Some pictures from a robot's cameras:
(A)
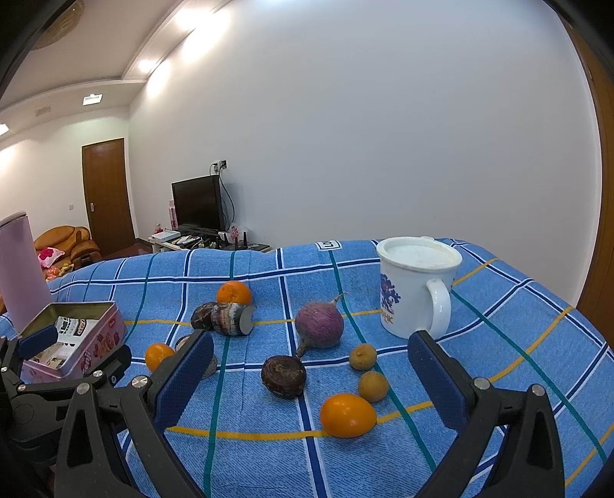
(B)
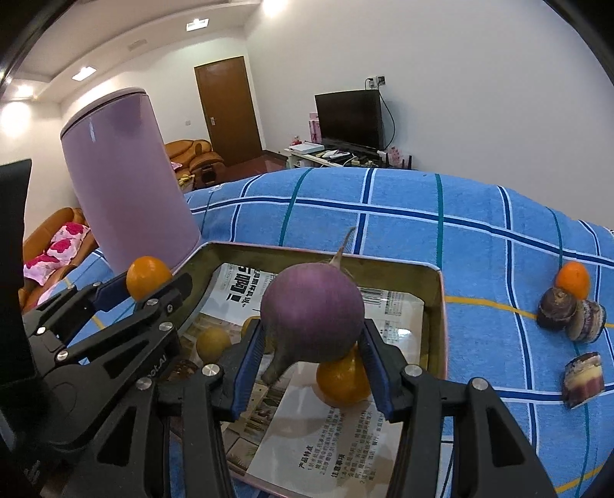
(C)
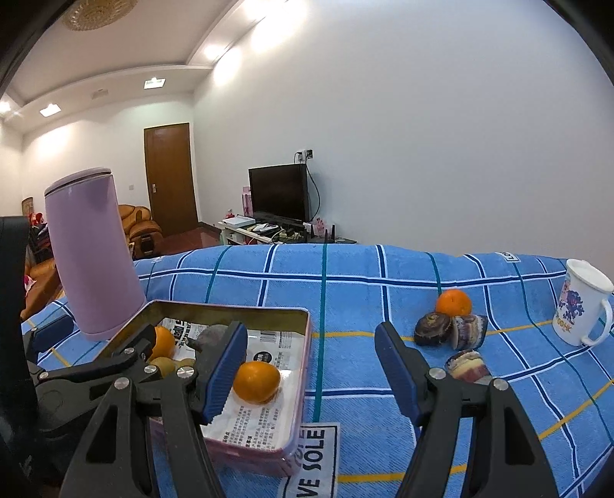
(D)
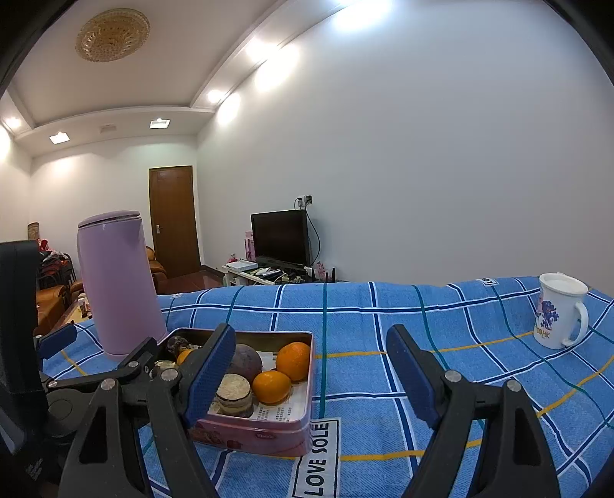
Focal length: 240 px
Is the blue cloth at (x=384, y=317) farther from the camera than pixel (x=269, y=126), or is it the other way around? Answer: Pixel (x=269, y=126).
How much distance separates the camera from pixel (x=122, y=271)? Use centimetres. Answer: About 27 cm.
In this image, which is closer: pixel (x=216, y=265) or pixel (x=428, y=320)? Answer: Pixel (x=428, y=320).
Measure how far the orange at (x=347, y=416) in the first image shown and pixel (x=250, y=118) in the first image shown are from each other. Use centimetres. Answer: About 174 cm.
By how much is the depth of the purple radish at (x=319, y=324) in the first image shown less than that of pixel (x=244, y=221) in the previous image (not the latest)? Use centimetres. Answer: 194 cm.
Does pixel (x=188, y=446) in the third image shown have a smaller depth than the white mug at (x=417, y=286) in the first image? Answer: Yes.
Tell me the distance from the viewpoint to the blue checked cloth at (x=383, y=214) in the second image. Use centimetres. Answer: About 22 cm.
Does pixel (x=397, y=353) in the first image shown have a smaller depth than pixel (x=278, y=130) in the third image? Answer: Yes.
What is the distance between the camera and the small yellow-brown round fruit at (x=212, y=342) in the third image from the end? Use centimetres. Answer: About 15 cm.
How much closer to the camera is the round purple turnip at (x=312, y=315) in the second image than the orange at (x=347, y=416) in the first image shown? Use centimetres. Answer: 5 cm.
